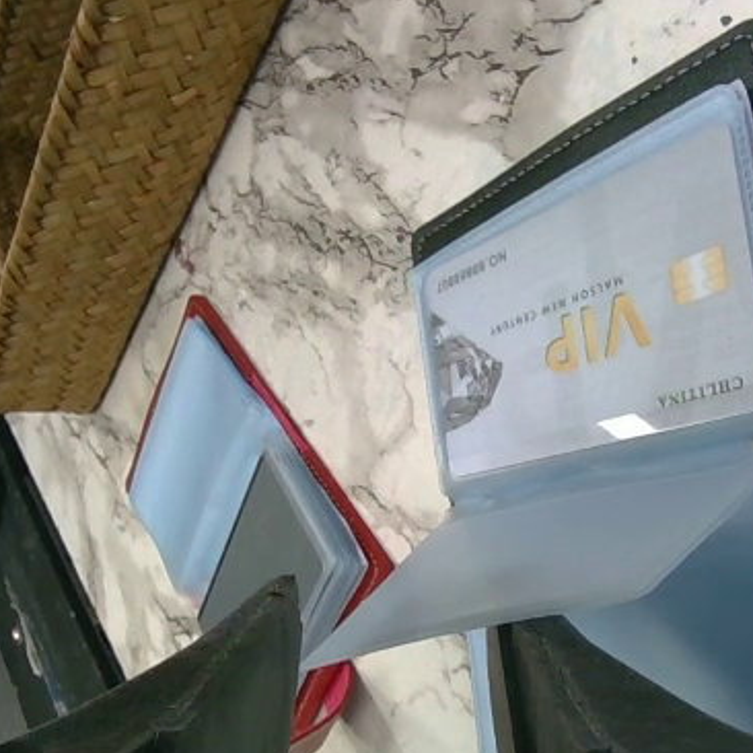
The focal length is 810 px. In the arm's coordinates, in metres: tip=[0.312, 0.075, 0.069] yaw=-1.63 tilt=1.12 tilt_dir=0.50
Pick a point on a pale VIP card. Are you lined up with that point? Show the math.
Pale VIP card: pixel (593, 326)
Where the gripper would land if it went straight down: (421, 593)
Offset right in the image ≈ 0.012 m
Offset up in the image ≈ 0.054 m
Image right, in the arm's axes = (cos(yaw), sin(yaw)) = (cos(-1.63), sin(-1.63)) = (-0.059, -0.998)
Image up, in the arm's axes = (-sin(yaw), cos(yaw)) = (0.998, -0.059)
Move = offset right × image right + offset up × image up = 0.012 × (-0.059, -0.998) + 0.054 × (0.998, -0.059) = (0.053, -0.015) m
Goal = tip + move = (0.312, 0.075) + (0.053, -0.015) = (0.365, 0.060) m
Distance to move = √(0.053² + (-0.015)²) = 0.055 m
Lined up (within 0.02 m)? 0.055 ≥ 0.02, so no
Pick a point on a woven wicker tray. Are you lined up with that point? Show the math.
Woven wicker tray: pixel (66, 114)
Where the gripper would land if it went straight down: (421, 593)
Offset right in the image ≈ -0.167 m
Offset up in the image ≈ 0.148 m
Image right, in the arm's axes = (cos(yaw), sin(yaw)) = (cos(-1.63), sin(-1.63)) = (-0.059, -0.998)
Image up, in the arm's axes = (-sin(yaw), cos(yaw)) = (0.998, -0.059)
Move = offset right × image right + offset up × image up = -0.167 × (-0.059, -0.998) + 0.148 × (0.998, -0.059) = (0.158, 0.158) m
Goal = tip + move = (0.312, 0.075) + (0.158, 0.158) = (0.470, 0.233) m
Distance to move = √(0.158² + 0.158²) = 0.223 m
Lined up (within 0.02 m)? 0.223 ≥ 0.02, so no
